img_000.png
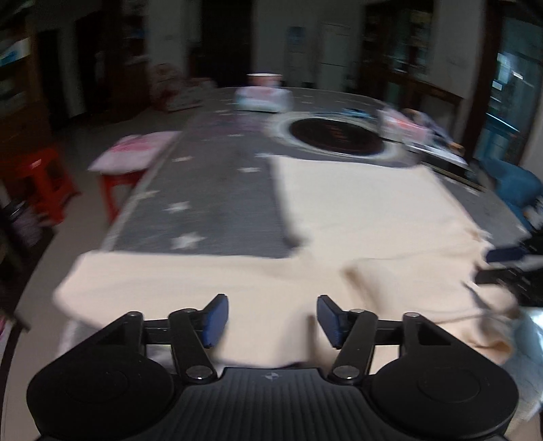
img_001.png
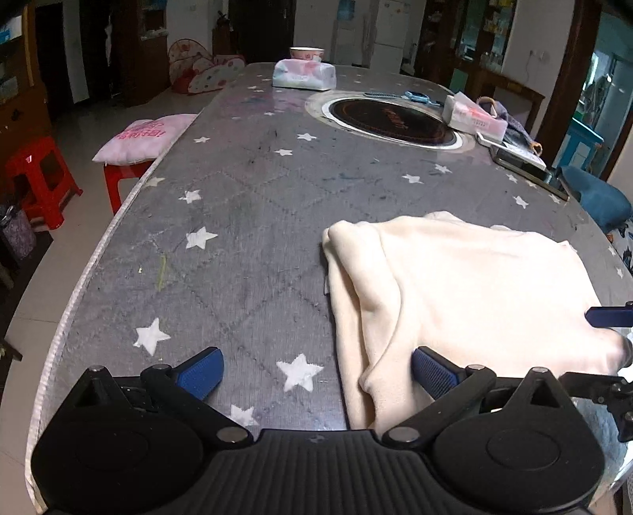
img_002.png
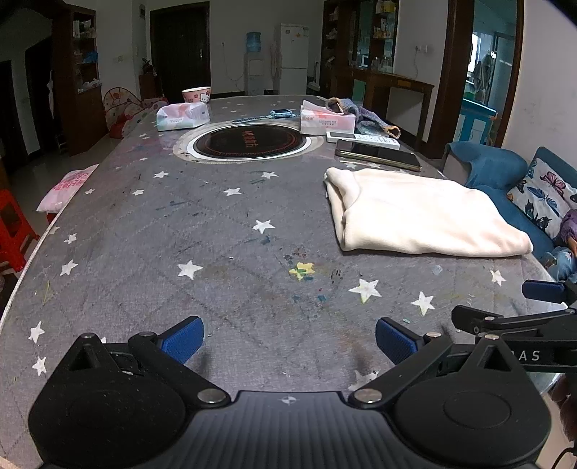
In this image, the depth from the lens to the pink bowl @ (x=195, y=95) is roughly 81 centimetres.
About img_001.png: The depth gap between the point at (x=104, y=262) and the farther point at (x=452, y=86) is 311 centimetres.
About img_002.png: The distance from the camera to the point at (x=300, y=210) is 31 centimetres.
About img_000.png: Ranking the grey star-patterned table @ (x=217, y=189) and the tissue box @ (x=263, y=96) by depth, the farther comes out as the tissue box.
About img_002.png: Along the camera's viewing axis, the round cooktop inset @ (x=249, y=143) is 51 centimetres out.
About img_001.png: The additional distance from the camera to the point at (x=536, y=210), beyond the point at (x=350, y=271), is 13 centimetres.
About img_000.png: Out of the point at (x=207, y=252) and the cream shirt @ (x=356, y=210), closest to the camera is the point at (x=207, y=252).
